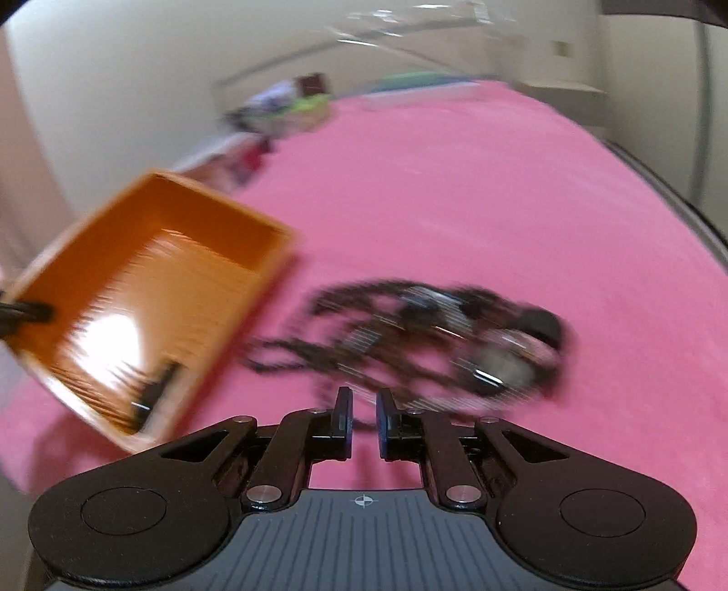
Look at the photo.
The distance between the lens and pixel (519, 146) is forty-nine centimetres.
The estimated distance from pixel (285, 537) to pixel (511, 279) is twenty-seven centimetres.
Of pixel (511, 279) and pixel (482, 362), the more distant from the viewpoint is pixel (511, 279).
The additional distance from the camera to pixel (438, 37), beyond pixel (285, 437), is one hundred twenty-two centimetres.
